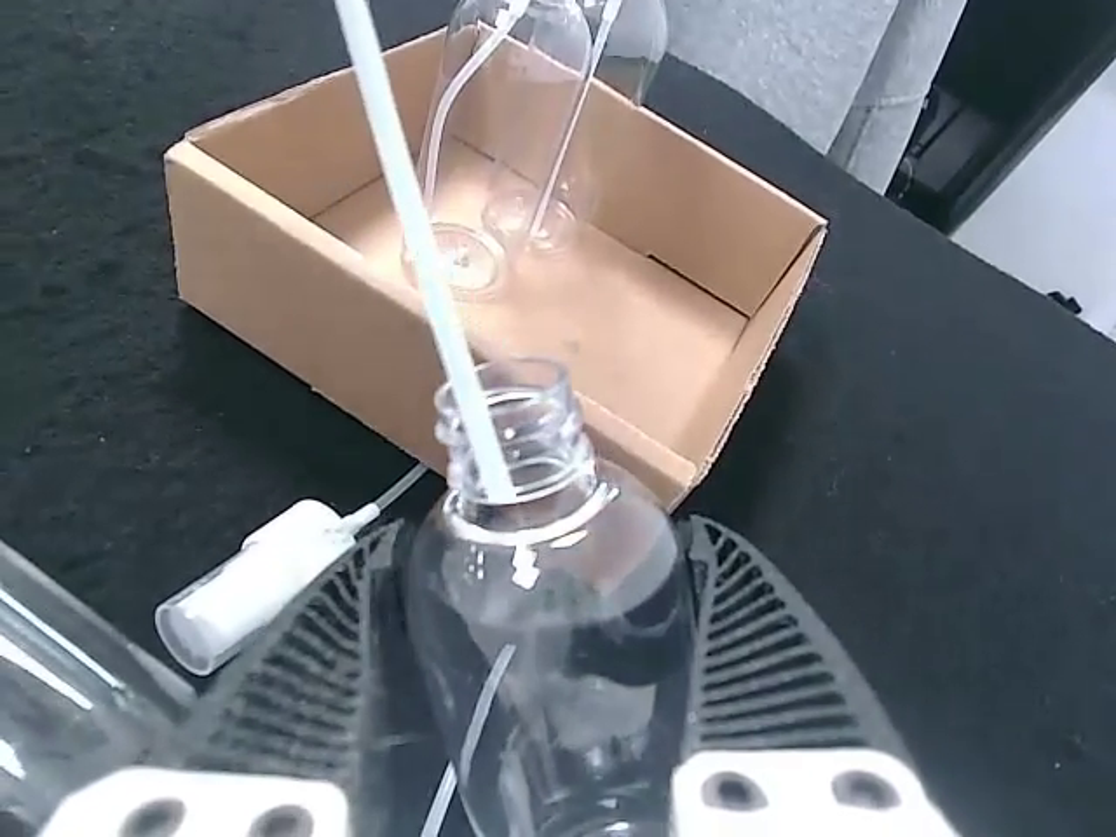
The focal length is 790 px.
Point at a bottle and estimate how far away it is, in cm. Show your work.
Pixel: (551, 600)
Opposite edges: (407, 598), (691, 598)
Apparent span = 691 - 407 = 284 px
Actual span ~ 4.1 cm
Depth = focal length * actual span / apparent span = 790 * 4.1 / 284 = 11.4 cm
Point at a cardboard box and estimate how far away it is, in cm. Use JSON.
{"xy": [665, 309], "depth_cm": 30.4}
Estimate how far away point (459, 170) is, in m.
0.314
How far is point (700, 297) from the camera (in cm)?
31.4
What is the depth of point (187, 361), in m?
0.223
